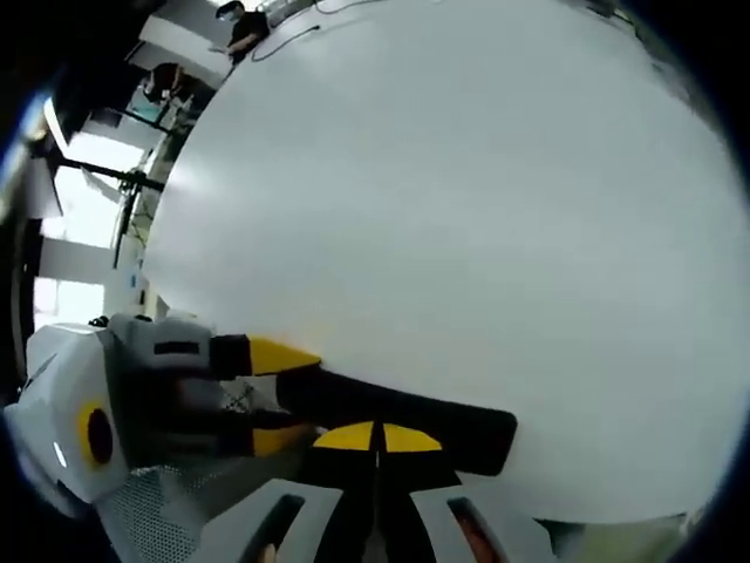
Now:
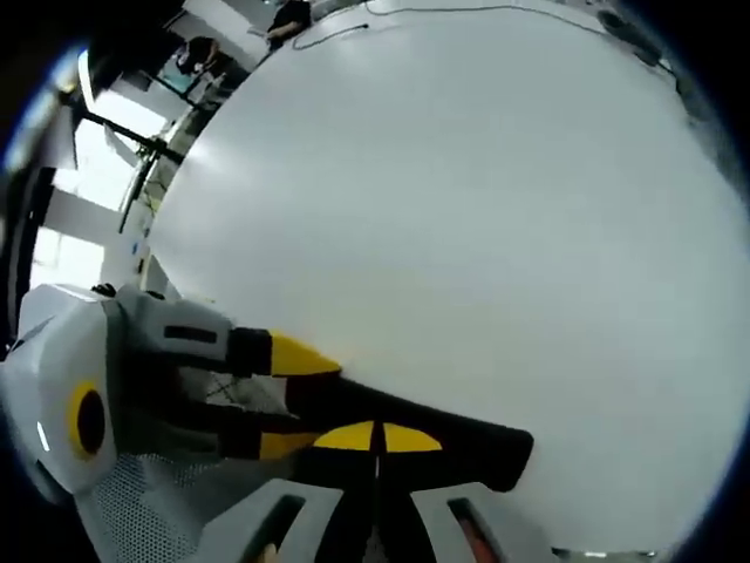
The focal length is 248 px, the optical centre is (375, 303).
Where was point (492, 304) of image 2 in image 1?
[460, 287]
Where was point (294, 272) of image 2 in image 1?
[276, 280]
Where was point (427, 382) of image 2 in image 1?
[405, 371]
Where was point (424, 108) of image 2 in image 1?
[381, 100]
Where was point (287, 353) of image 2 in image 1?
[266, 353]
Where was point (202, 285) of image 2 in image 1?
[198, 303]
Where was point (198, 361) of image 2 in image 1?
[193, 374]
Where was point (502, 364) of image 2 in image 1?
[476, 346]
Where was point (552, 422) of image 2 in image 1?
[537, 401]
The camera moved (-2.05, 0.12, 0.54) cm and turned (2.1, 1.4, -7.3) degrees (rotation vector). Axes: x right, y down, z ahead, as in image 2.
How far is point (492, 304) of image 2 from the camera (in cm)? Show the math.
Match in image 1: (460, 287)
Lens distortion: too large to triangulate
Depth by eye ≈ 12.6 cm
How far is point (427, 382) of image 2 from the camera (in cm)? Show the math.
Match in image 1: (405, 371)
Lens distortion: small
With the camera's turn undone = (405, 371) rotated by (-2.1, -1.4, 7.3) degrees = (390, 384)
Parallax in x = 390 - 427 = -37 px
Pixels from centre = 390 - 375 = 15 px
Depth = (focal length × move right - pixels from centre × move ahead) / parallax = (248 × (-2.05) - 15 × 0.54) / (-37) = (-508.4 - 8.1) / (-37) = -516.5 / (-37) = 14.0 cm
